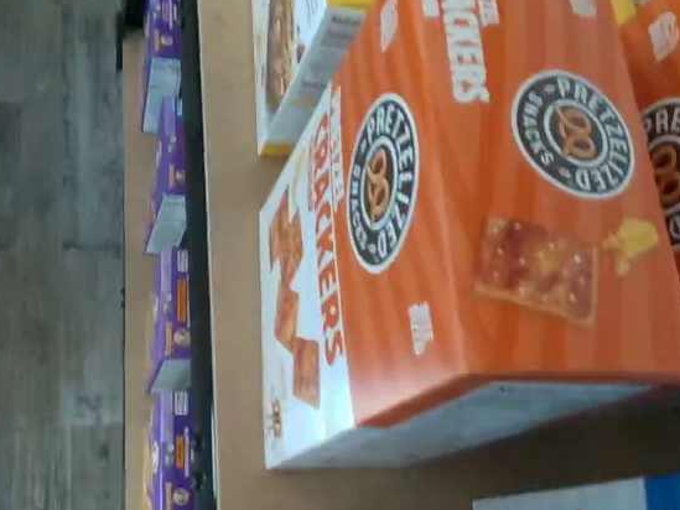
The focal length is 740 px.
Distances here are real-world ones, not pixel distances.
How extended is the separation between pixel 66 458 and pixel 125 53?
0.624 meters

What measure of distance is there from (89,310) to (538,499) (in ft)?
2.852

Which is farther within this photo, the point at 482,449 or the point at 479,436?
the point at 482,449

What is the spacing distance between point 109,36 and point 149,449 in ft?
2.412

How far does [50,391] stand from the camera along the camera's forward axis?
102.3cm

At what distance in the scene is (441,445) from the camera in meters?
0.296

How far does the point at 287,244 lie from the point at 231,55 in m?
0.163

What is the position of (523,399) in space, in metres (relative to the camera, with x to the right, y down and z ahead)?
(0.051, 0.040, 0.210)

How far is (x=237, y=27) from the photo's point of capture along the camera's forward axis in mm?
457

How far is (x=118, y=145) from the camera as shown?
1.192 meters

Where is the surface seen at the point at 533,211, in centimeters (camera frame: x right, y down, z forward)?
(5.2, -1.2, 20.0)

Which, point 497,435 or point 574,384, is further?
point 497,435

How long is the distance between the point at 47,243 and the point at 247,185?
777 mm

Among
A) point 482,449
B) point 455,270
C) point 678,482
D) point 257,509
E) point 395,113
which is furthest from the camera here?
point 482,449

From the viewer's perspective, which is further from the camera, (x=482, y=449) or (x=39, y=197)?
(x=39, y=197)

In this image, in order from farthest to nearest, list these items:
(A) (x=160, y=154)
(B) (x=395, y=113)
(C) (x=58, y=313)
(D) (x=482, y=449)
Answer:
(C) (x=58, y=313)
(A) (x=160, y=154)
(D) (x=482, y=449)
(B) (x=395, y=113)

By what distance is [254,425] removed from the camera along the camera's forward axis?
0.369 metres

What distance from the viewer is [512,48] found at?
0.727 feet

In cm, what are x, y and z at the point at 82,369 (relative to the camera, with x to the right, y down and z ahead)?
(-36.2, 16.1, 104.6)

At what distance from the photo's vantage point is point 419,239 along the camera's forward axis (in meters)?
0.207

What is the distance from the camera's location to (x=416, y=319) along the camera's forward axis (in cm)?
20.6

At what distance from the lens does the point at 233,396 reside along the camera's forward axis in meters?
0.372

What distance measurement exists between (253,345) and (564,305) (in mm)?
221
